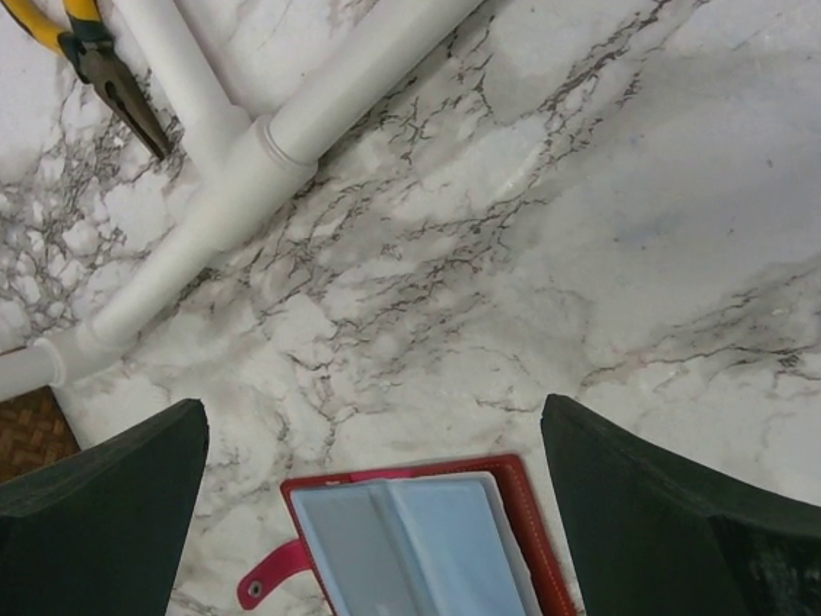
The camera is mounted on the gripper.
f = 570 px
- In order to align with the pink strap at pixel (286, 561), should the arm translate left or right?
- The answer is left.
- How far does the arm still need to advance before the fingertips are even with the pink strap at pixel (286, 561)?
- Still 4.1 cm.
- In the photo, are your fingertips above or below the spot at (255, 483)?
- The fingertips appear above the spot at (255, 483) in the photo.
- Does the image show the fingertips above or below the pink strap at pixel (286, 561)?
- The fingertips appear above the pink strap at pixel (286, 561) in the image.
